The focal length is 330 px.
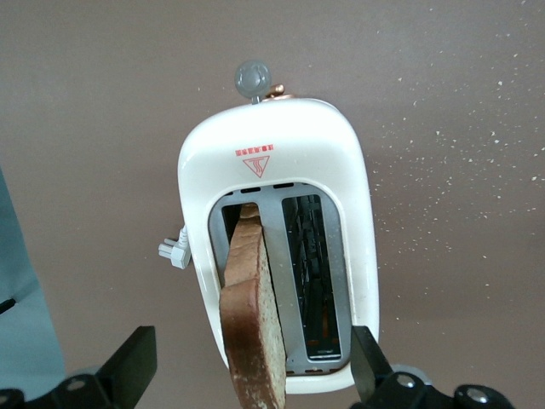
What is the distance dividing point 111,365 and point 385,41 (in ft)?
1.13

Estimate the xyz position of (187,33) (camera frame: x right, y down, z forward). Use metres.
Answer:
(-0.092, -0.183, 0.343)

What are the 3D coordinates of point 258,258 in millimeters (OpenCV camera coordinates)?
(-10, 29, 192)

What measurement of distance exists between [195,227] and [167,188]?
0.617ft

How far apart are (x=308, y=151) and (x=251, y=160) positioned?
3.6cm

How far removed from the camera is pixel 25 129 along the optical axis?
0.40 m

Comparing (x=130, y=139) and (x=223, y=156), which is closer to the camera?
(x=223, y=156)

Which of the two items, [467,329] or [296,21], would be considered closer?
[296,21]

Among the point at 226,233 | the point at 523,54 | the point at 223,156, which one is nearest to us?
the point at 223,156

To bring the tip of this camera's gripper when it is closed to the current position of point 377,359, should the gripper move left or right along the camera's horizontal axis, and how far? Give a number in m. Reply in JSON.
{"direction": "right", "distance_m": 0.047}

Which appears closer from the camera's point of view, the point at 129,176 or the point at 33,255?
the point at 129,176

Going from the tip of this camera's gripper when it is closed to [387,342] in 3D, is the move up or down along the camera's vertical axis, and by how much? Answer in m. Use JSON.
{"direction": "down", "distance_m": 0.108}

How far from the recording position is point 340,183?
0.671 ft

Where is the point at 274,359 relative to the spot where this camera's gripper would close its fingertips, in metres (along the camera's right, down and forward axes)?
(0.010, 0.028, 0.031)

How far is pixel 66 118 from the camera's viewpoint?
0.39m

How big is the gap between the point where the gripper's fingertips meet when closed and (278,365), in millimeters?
57

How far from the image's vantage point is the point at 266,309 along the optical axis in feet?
0.63

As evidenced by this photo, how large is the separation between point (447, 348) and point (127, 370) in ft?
1.35

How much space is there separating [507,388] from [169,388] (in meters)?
0.46

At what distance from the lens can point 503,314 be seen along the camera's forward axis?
0.39 meters

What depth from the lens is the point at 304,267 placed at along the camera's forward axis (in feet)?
0.79

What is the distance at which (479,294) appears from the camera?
383 mm

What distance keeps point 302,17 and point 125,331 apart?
0.46m

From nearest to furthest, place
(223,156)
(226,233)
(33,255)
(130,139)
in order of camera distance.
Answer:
(223,156) < (226,233) < (130,139) < (33,255)

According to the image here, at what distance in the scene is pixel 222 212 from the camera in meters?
0.22

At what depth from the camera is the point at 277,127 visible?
200mm

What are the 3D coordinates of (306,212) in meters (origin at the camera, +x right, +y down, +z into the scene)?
(0.021, 0.003, 0.229)
